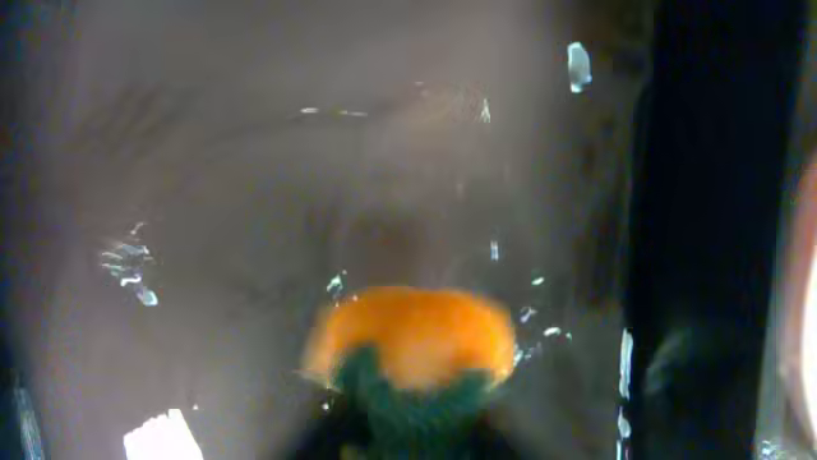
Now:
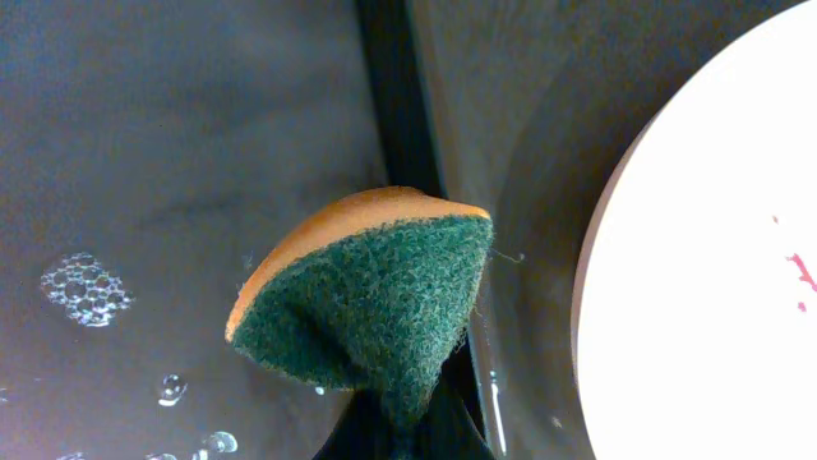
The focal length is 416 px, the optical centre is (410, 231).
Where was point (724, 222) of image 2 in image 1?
out of view
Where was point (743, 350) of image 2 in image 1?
out of view
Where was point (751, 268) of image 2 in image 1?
out of view
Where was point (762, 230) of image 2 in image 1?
out of view
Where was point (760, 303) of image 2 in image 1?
out of view
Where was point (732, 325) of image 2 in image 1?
out of view
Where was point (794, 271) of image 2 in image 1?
out of view
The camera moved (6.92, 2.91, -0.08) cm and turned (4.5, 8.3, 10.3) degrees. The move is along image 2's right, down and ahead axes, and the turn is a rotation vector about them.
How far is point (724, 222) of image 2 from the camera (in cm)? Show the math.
Same point in image 1: out of view, so can't triangulate
Depth: about 12.5 cm
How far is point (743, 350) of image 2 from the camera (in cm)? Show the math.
Same point in image 1: out of view, so can't triangulate
Depth: about 13.0 cm
